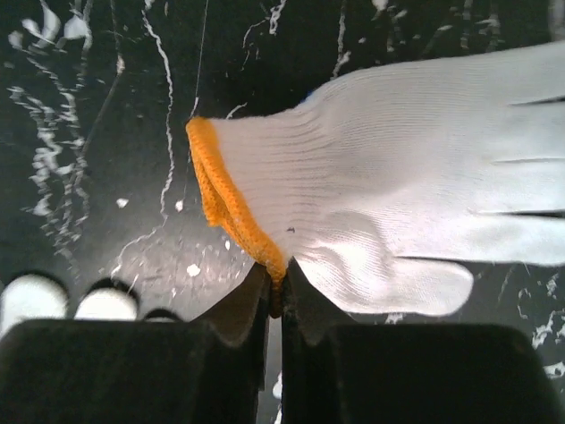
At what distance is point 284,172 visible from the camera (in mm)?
158

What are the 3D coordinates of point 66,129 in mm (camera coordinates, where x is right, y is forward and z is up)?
(-94, 153, 36)

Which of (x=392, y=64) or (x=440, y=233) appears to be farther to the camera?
(x=440, y=233)

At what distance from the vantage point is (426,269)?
0.192m

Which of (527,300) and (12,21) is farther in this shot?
(527,300)

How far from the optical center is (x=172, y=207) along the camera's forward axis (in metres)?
0.170

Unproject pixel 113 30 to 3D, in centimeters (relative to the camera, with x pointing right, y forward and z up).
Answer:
(-6.8, 14.1, 7.3)

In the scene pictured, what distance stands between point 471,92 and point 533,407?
0.165 metres

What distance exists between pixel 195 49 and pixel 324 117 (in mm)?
63

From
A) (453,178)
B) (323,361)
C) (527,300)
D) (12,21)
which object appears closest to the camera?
(323,361)

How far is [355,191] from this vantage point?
171 millimetres

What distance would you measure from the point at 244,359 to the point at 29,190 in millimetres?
164

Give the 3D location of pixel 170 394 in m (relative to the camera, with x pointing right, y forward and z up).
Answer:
(-0.009, 0.029, -0.015)

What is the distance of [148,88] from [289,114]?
0.062 m

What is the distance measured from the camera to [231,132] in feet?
0.490

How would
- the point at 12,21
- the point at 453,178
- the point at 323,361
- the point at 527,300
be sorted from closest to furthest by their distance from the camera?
1. the point at 323,361
2. the point at 12,21
3. the point at 453,178
4. the point at 527,300

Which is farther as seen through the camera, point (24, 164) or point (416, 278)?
point (416, 278)

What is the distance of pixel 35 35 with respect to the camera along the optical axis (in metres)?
0.139

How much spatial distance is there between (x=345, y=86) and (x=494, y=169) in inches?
3.45

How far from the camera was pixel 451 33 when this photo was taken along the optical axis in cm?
15.5

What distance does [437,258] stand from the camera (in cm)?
19.4

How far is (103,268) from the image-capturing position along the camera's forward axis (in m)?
0.178
